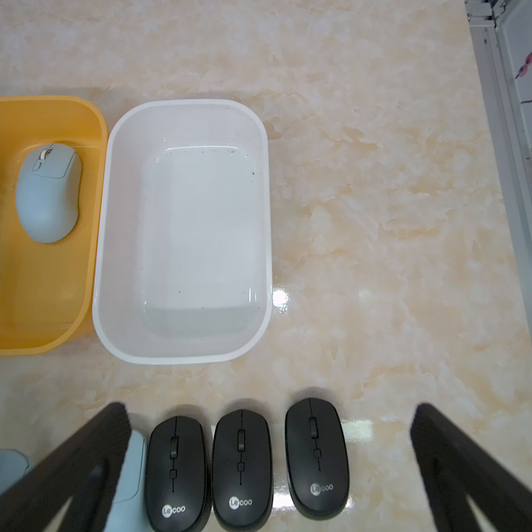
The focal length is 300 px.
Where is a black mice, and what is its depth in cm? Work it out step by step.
Position in the image: (316, 453)
Edges: (286, 461), (346, 455)
Apparent size = √((346 − 286)² + (461 − 455)²) = 60 px
Actual size ≈ 5.7 cm
Distance from the camera = focal length × actual size ÷ apparent size = 300 × 5.7 ÷ 60 = 28.5 cm
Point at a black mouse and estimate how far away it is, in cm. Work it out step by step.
Position in the image: (242, 471)
Edges: (212, 471), (272, 469)
Apparent size = √((272 − 212)² + (471 − 469)²) = 60 px
Actual size ≈ 5.5 cm
Distance from the camera = focal length × actual size ÷ apparent size = 300 × 5.5 ÷ 60 = 27.5 cm
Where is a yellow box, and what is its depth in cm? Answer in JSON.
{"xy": [3, 291], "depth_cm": 33.4}
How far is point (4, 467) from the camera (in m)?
0.257
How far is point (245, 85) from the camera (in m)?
0.393
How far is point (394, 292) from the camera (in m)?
0.337
